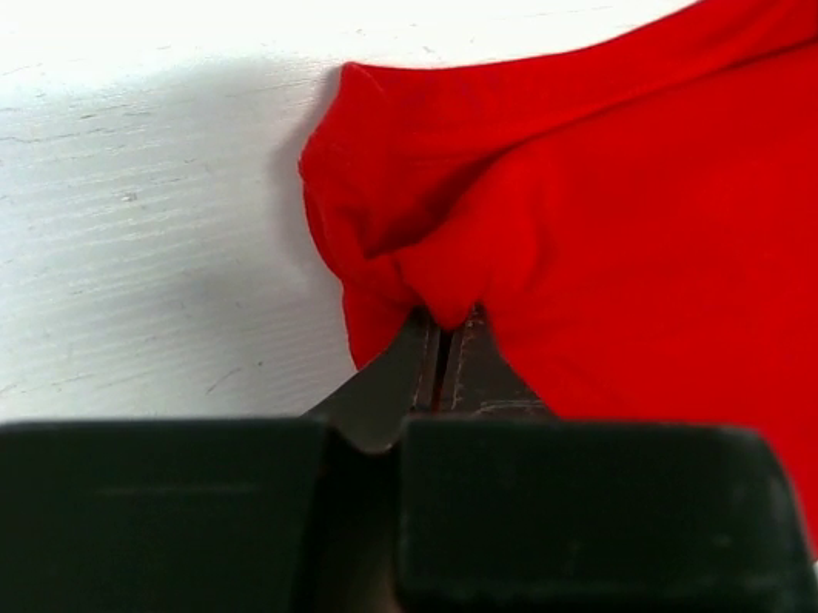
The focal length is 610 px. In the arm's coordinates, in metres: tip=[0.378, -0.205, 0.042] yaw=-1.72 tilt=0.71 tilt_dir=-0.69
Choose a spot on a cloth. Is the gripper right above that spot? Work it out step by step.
Cloth: pixel (686, 214)
Going straight down, the gripper lands at: (416, 280)
Error right in the image ≈ 0.077 m
Error up in the image ≈ 0.018 m
Image right, in the arm's axes = (cos(yaw), sin(yaw)) = (cos(-1.72), sin(-1.72)) = (-0.149, -0.989)
Image up, in the arm's axes = (-sin(yaw), cos(yaw)) = (0.989, -0.149)
Move = error right * image right + error up * image up = 0.077 * (-0.149, -0.989) + 0.018 * (0.989, -0.149) = (0.006, -0.079) m
New position = tip + move = (0.378, -0.205) + (0.006, -0.079) = (0.384, -0.284) m
Length of the move = sqrt(0.006^2 + (-0.079)^2) = 0.079 m
Lined up (within 0.02 m)? 0.079 >= 0.02, so no
